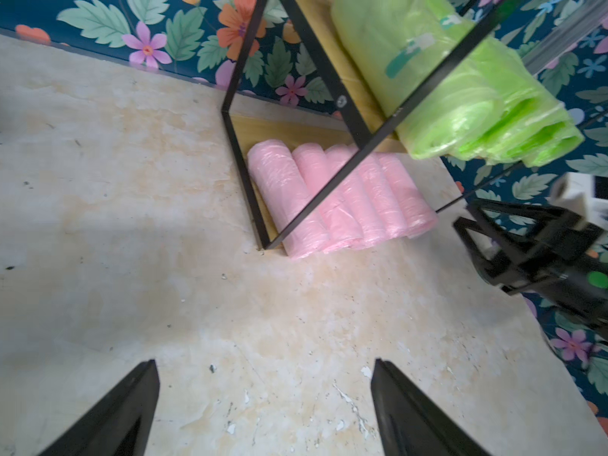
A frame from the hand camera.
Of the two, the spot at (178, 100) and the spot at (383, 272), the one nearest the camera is the spot at (178, 100).
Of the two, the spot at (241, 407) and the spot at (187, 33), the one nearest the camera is the spot at (241, 407).
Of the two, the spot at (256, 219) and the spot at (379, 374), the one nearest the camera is the spot at (379, 374).
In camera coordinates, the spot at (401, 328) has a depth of 0.360 metres.
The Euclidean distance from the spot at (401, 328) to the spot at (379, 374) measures 0.294 metres.
